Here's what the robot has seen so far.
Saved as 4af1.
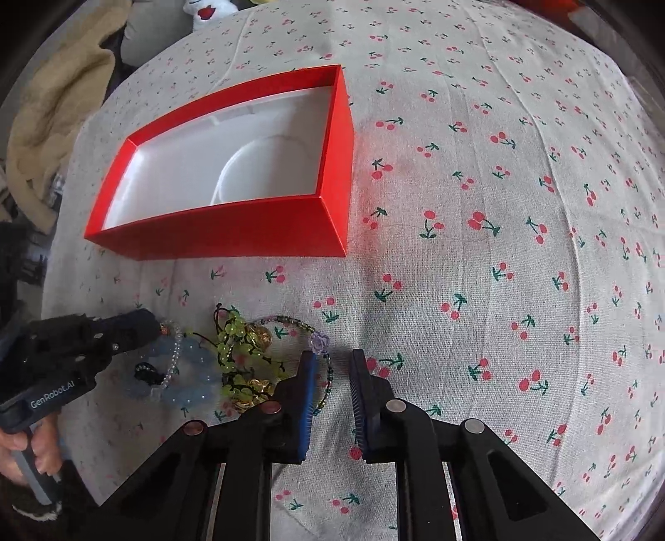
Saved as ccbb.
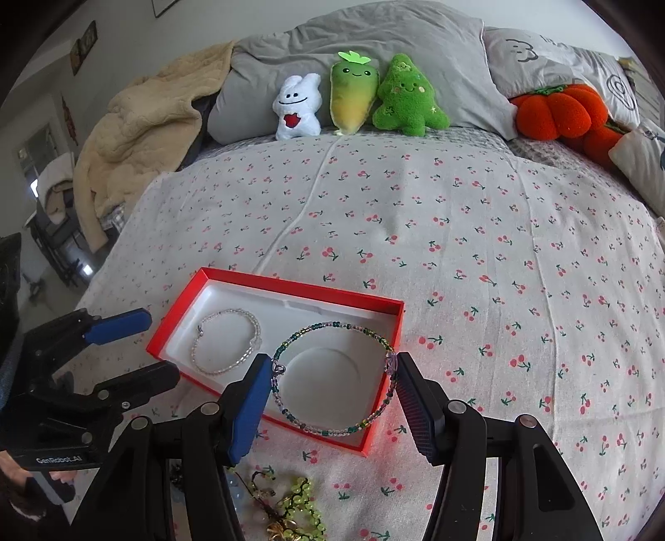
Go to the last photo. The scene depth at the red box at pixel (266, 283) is 19 cm.
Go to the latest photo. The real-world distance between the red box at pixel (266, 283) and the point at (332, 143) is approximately 31 cm.
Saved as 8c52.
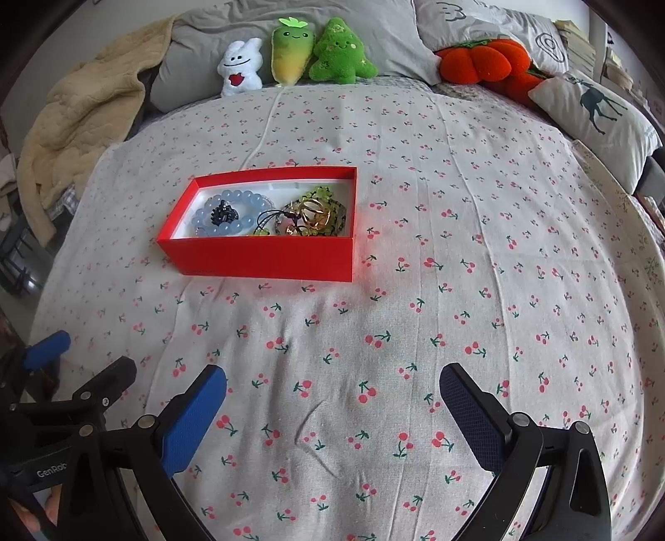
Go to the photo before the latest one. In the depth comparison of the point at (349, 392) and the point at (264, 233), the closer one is the point at (349, 392).
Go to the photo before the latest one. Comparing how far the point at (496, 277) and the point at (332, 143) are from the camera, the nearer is the point at (496, 277).
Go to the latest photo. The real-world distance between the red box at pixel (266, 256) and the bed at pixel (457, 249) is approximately 17 cm.
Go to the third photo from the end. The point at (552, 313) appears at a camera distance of 9 cm.
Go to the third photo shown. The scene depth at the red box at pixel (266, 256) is 20 cm.
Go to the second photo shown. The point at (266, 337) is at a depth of 18 cm.
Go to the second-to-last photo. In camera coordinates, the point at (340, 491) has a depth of 13 cm.
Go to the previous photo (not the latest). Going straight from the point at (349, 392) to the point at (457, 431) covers 9 cm.
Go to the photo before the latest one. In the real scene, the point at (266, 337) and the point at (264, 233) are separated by 17 cm, point to point.
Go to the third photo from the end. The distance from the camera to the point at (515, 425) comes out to 9 cm.
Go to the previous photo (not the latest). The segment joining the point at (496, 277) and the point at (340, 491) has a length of 22 cm.
